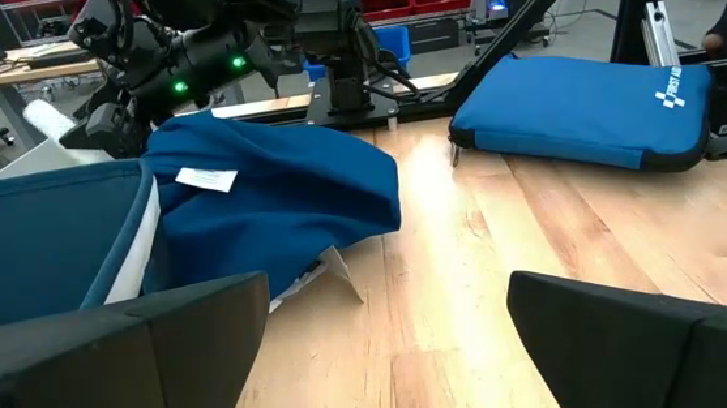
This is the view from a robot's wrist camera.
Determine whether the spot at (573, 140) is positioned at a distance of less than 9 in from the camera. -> No.
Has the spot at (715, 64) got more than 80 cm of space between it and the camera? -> No.
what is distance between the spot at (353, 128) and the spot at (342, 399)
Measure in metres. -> 0.393 m.
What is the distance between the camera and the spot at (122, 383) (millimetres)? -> 55 mm.
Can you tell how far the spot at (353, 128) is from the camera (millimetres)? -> 577 mm.
